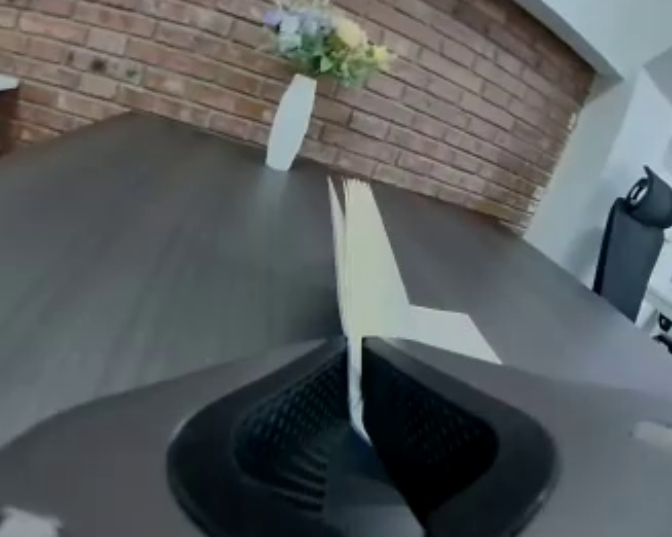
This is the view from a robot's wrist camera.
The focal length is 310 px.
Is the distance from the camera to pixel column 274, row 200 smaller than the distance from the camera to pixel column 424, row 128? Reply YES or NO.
YES.
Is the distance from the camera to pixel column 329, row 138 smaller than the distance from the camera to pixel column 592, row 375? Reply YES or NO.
NO.
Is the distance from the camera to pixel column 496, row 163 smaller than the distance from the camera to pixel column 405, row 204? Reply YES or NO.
NO.
